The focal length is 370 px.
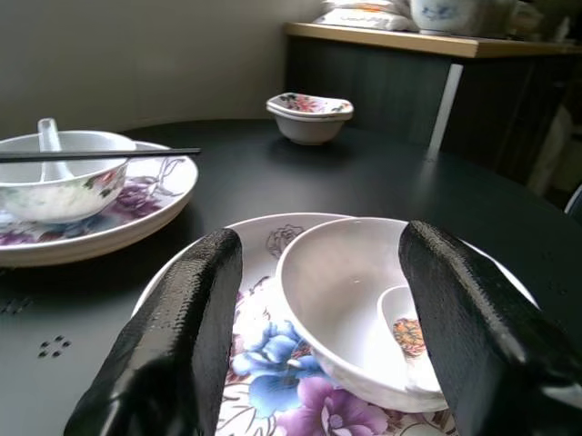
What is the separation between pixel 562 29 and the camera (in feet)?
3.90

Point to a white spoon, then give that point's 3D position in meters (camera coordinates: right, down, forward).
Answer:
(409, 331), at (0.070, 0.069, 0.213)

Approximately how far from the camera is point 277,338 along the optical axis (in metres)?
0.21

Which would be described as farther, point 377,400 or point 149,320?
point 377,400

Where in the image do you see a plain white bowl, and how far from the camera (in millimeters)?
[350, 301], 230 millimeters

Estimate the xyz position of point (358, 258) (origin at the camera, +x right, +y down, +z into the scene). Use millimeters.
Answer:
(45, 29, 242)

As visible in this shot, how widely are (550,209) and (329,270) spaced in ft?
1.07

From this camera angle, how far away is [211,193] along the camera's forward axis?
37.8 centimetres

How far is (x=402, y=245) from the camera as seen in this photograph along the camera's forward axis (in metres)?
0.11

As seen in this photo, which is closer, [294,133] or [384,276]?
[384,276]

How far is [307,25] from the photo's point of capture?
0.74 m

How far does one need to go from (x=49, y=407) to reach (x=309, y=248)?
154mm

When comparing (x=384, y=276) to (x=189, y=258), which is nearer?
(x=189, y=258)

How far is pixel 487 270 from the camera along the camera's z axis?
71 mm

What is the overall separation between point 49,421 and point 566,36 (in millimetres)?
1580

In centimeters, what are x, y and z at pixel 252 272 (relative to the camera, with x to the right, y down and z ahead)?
(-2.7, 4.1, 26.0)

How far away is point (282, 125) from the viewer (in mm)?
517

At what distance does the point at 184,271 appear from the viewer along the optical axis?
0.07 metres

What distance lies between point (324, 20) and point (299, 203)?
0.58 m
